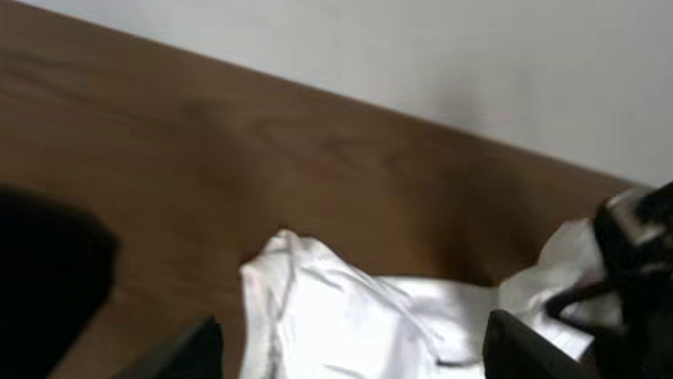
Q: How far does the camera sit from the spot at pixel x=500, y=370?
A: 86 millimeters
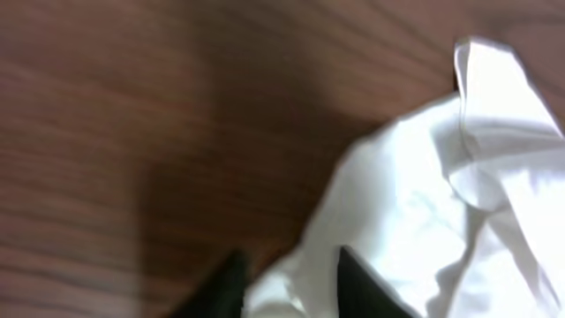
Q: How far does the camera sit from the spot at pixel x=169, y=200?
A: 119 millimeters
